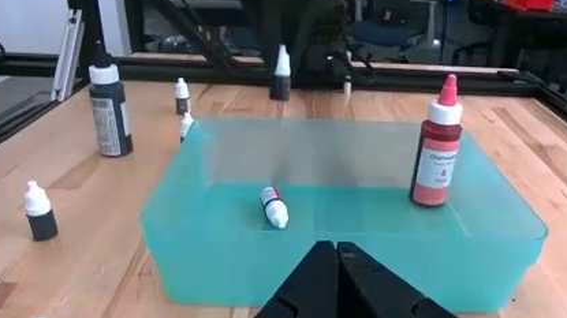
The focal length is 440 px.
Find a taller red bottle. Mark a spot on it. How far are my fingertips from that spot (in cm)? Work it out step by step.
Where the fingertips would meet: pixel (338, 258), depth ≈ 10.9 cm
Taller red bottle: pixel (440, 142), depth ≈ 38.1 cm
Ahead = object depth - fingertip depth = 38.1 - 10.9 = 27.2 cm
Right of the fingertips ≈ 11.5 cm
Down from the fingertips ≈ -5.3 cm
Total distance = √(ahead² + right² + down²) = √(27.2² + 11.5² + (-5.3)²) = 30.0 cm
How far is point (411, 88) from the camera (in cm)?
74.0
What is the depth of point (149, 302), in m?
0.300
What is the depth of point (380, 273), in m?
0.084
